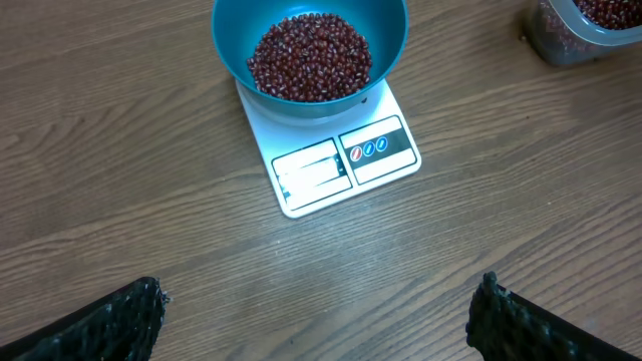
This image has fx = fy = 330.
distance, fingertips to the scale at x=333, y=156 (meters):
0.24
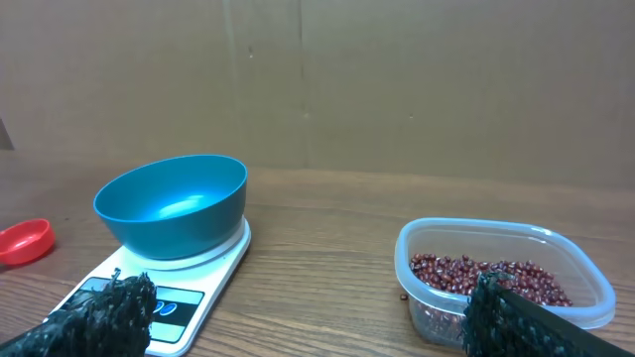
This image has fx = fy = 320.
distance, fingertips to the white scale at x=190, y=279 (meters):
0.29
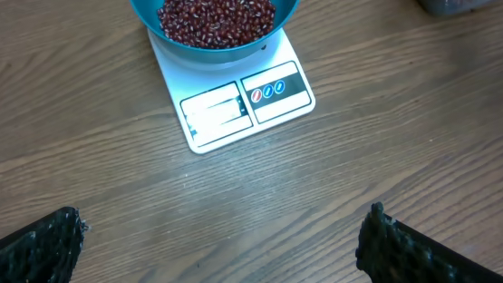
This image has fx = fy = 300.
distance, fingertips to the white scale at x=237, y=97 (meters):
0.24
